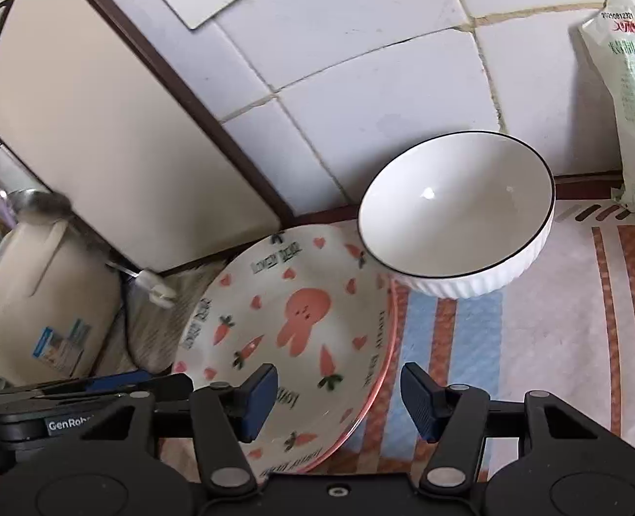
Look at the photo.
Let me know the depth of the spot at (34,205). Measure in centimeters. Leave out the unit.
34.5
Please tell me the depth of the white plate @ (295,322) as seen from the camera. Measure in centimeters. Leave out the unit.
27.4
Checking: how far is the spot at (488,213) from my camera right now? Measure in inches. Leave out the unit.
8.4
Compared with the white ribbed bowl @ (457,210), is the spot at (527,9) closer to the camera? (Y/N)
Y
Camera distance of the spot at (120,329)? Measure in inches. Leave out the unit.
17.8
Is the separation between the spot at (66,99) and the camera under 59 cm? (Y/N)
Y
